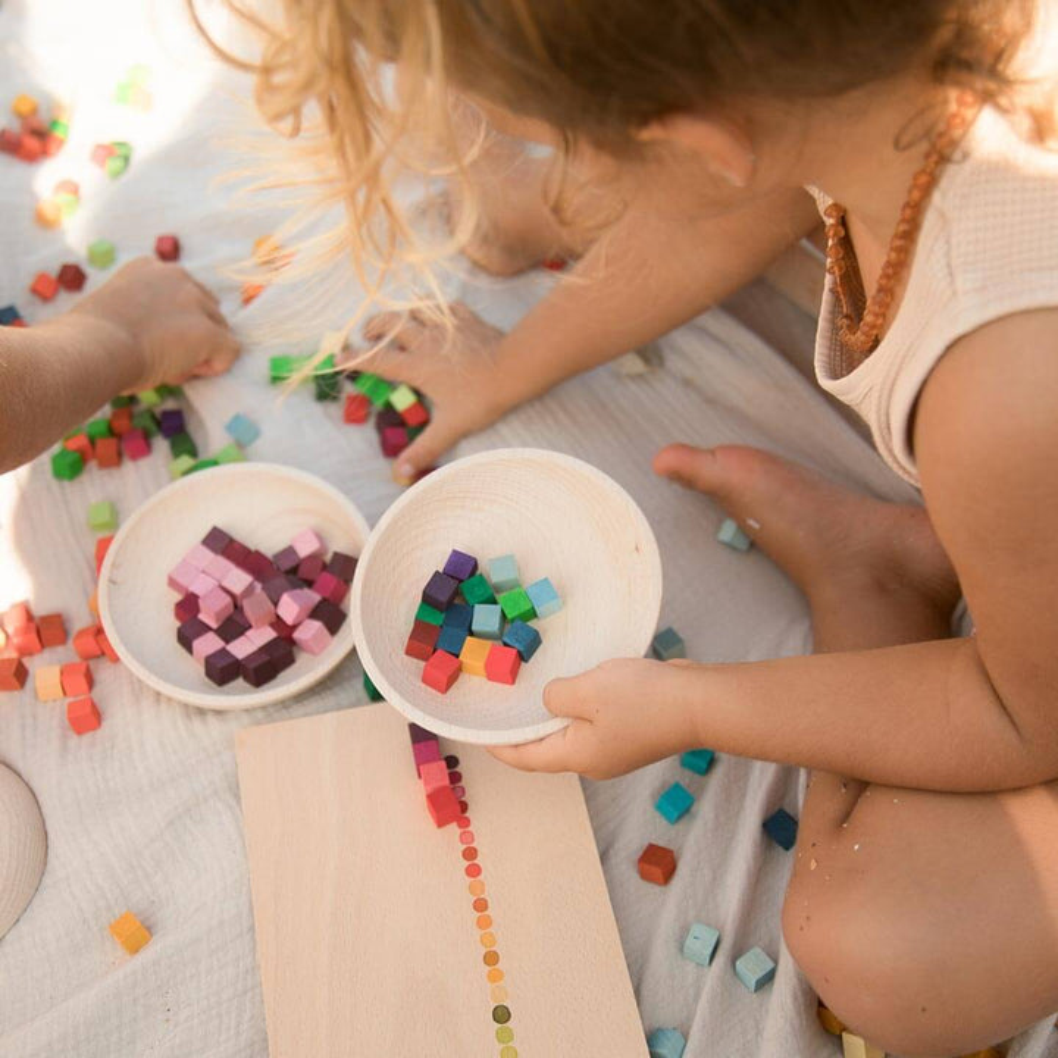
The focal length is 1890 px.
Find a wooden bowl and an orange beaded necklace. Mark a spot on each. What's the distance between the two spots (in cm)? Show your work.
Wooden bowl: pixel (542, 545), depth ≈ 78.1 cm
Orange beaded necklace: pixel (897, 247), depth ≈ 63.3 cm
Gap across the image ≈ 15.5 cm
Depth gap = 78.1 − 63.3 = 14.8 cm
Distance = √(gap across the image² + depth gap²) = √(15.5² + 14.8²) = 21.4 cm
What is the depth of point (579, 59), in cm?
55.5
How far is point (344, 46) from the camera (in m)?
0.581
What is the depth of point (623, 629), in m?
0.745
